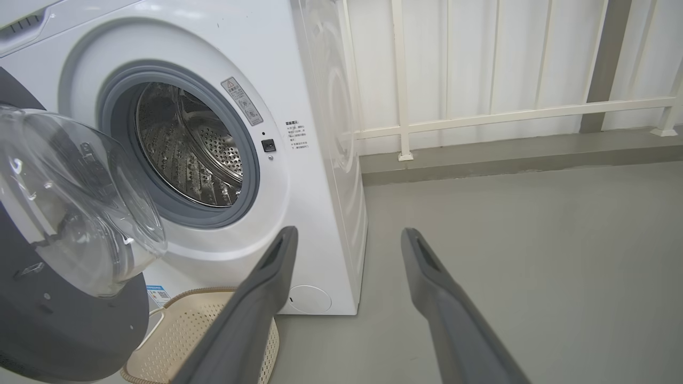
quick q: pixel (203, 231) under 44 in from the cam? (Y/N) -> Y
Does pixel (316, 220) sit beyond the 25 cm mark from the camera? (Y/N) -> Y
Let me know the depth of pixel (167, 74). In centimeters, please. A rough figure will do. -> 41
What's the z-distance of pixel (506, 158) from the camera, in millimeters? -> 1126
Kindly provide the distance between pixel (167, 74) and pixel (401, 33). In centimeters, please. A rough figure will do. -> 93
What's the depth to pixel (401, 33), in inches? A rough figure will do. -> 41
